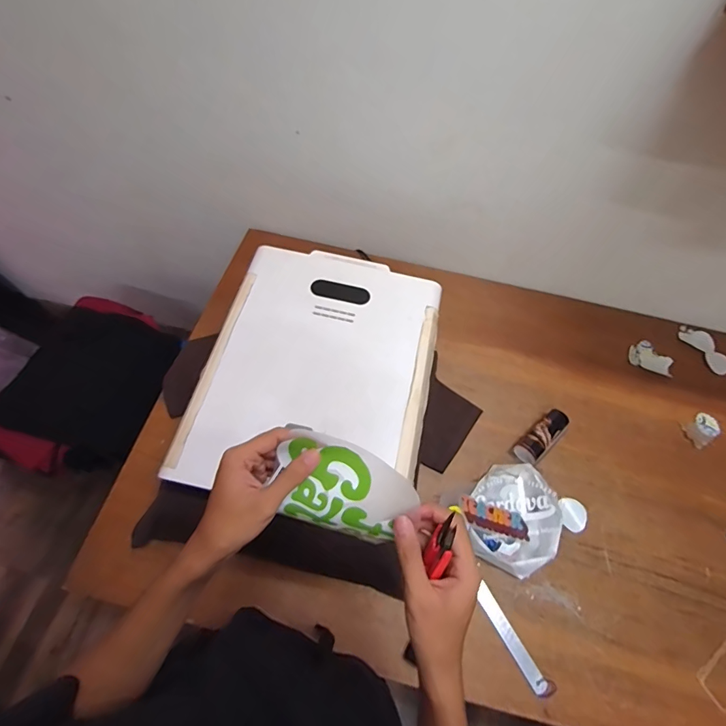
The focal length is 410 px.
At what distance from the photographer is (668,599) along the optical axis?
78.6 centimetres

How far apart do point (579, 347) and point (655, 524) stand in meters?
0.41

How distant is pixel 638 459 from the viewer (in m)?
0.89

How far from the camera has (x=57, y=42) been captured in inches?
43.42

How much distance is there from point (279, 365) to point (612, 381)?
30.77 inches

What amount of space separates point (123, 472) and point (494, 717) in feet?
4.45

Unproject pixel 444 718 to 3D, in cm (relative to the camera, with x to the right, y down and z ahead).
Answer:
(6.6, 28.5, 34.0)

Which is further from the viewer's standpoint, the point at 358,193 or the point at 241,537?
the point at 358,193

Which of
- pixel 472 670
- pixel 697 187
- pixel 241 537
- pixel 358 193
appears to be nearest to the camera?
pixel 241 537

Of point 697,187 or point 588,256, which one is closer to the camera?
point 697,187

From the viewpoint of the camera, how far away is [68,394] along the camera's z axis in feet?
4.09

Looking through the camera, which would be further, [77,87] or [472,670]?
[77,87]

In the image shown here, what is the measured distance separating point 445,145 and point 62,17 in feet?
3.45

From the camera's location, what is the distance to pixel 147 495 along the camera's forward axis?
0.78m

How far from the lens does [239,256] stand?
107.7 cm

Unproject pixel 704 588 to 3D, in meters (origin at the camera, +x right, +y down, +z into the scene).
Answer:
(0.645, 0.425, 0.794)

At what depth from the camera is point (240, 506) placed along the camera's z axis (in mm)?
350

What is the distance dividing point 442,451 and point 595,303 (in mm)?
610

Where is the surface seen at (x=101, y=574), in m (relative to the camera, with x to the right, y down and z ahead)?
(-0.455, 0.367, 0.729)

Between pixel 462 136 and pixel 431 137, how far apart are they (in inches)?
2.80

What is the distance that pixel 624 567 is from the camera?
804mm

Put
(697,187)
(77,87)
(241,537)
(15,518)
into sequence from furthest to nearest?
(15,518), (77,87), (697,187), (241,537)

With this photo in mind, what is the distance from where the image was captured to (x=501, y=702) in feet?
2.25
